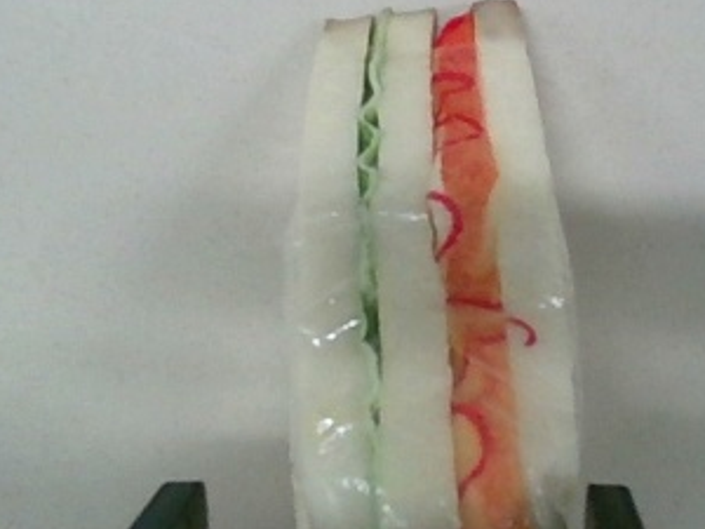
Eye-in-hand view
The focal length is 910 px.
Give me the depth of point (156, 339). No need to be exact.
Maybe 9 in.
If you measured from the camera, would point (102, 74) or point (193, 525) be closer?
Point (193, 525) is nearer the lens.
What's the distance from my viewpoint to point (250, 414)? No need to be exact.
Looks like 9 in.
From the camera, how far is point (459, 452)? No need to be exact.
Approximately 6 in.
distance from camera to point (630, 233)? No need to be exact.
Somewhere near 9 in.
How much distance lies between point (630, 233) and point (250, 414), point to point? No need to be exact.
About 4 in, straight-line.
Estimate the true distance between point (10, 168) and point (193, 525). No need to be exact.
It's about 5 in.
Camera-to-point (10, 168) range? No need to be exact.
Approximately 9 in.
